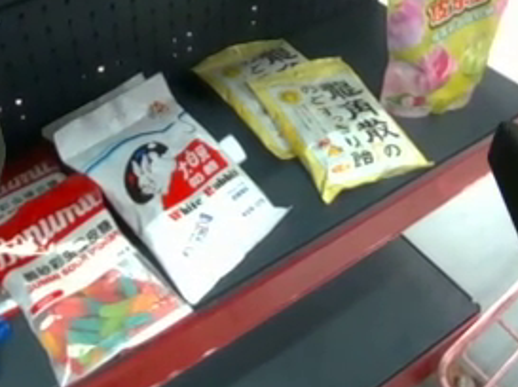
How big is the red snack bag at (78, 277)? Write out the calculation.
Physical size ≈ 15.9 cm
Opposite edges: (28, 204), (126, 348)
Size in the image = sqrt((126 - 28)^2 + (348 - 204)^2) = 174 px
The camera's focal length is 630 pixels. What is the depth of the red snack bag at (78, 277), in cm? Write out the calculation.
Distance from the camera = focal length * physical size / size in the image = 630 * 15.9 / 174 = 57.6 cm
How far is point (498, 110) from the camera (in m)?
0.721
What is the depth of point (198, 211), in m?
0.583
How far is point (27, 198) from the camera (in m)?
0.592
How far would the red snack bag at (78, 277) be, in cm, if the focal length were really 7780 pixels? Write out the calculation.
Distance from the camera = focal length * physical size / size in the image = 7780 * 15.9 / 174 = 710.9 cm
